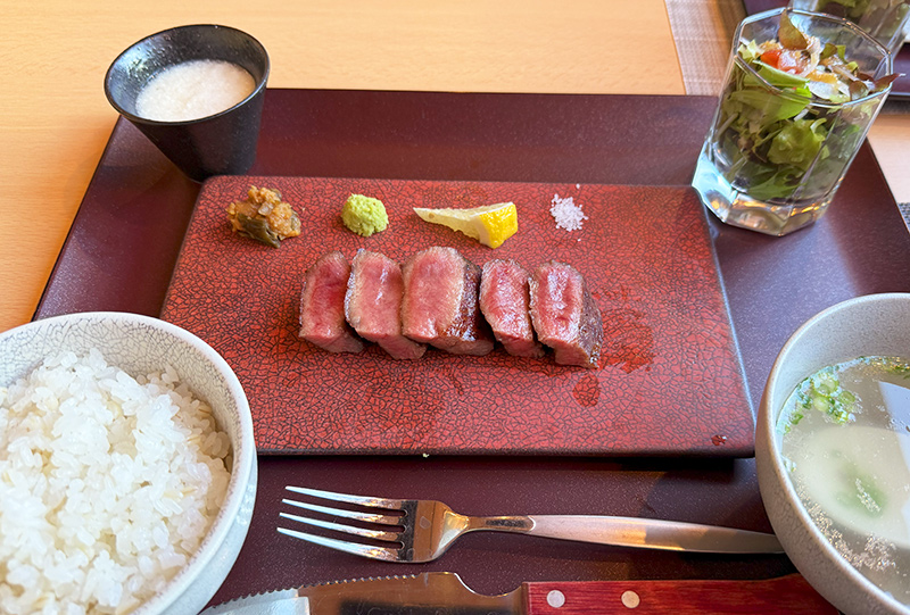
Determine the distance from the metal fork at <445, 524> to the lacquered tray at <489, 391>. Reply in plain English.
A straight line from the metal fork at <445, 524> to the lacquered tray at <489, 391> would be 60 millimetres long.
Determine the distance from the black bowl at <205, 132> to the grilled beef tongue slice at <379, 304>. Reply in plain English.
A straight line from the black bowl at <205, 132> to the grilled beef tongue slice at <379, 304> would be 119 millimetres long.
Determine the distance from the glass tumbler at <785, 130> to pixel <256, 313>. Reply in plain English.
A straight line from the glass tumbler at <785, 130> to pixel <256, 313> would be 236 millimetres long.
